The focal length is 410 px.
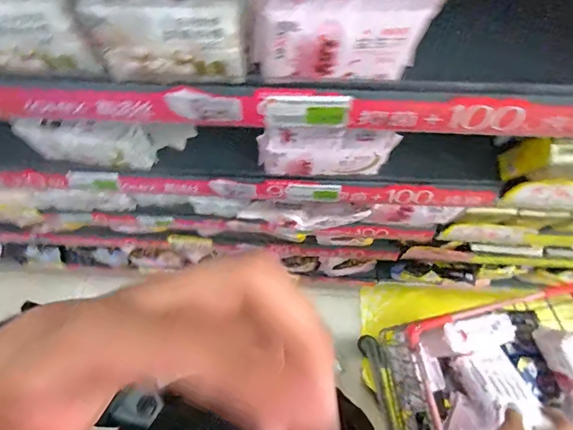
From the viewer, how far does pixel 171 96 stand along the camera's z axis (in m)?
0.38

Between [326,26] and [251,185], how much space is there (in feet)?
1.11

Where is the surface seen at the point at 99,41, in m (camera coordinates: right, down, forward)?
(-0.157, -0.146, 0.327)

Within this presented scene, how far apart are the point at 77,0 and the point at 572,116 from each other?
0.45 metres

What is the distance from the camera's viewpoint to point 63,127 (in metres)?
0.54

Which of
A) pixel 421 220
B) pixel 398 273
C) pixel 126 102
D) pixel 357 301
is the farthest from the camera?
pixel 357 301

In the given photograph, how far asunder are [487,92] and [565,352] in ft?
2.00

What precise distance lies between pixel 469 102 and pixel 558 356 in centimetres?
65.1

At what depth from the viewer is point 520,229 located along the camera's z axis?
829 millimetres

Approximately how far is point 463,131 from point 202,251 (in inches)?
31.74

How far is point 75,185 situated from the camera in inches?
24.76

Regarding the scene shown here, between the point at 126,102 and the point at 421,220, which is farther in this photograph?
the point at 421,220

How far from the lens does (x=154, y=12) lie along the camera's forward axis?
0.30 meters

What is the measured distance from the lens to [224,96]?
38.6cm

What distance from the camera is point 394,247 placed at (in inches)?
42.25

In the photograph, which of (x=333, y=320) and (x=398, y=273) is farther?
(x=333, y=320)

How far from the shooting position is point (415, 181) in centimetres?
61.1

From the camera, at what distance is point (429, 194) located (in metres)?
0.63

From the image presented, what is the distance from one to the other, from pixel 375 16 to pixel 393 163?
313 mm

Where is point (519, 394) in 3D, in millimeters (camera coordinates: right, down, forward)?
(397, 305, 746)

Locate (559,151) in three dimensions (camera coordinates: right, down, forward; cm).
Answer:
(32.9, -7.8, 51.7)

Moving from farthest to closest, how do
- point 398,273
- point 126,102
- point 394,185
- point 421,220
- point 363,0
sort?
point 398,273, point 421,220, point 394,185, point 126,102, point 363,0

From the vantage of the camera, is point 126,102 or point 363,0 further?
point 126,102
